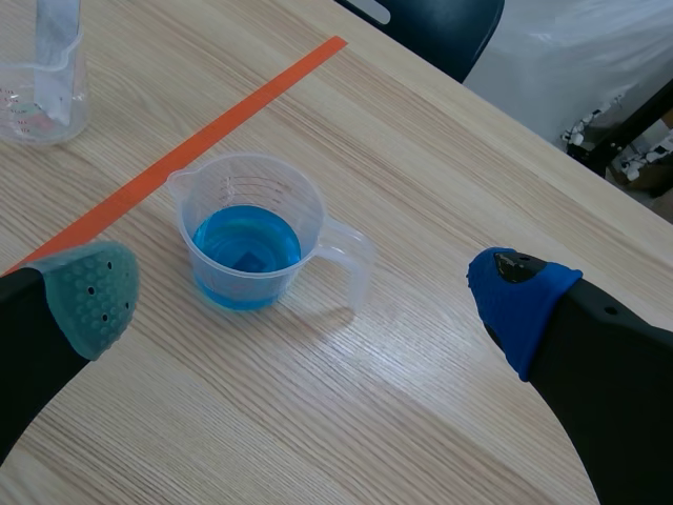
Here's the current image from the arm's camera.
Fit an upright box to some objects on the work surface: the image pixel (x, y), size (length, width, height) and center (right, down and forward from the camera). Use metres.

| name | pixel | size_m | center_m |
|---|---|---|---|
| clear plastic measuring cup | [243, 180] | [0.153, 0.090, 0.086] | [-0.038, -0.008, 0.311] |

